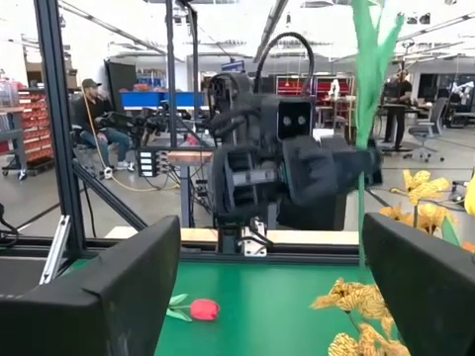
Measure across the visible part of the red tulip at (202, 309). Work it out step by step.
Physical size: about 5.0 cm
Edges: (190, 309), (219, 309)
Size in the image = 219 - 190 = 29 px
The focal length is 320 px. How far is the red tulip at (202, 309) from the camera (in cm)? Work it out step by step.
Depth = focal length * physical size / size in the image = 320 * 5.0 / 29 = 55.2 cm
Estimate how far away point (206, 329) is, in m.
0.538
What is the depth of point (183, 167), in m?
2.148
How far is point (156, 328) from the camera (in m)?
0.085
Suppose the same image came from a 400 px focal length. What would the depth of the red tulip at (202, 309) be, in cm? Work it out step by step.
Depth = focal length * physical size / size in the image = 400 * 5.0 / 29 = 69.0 cm
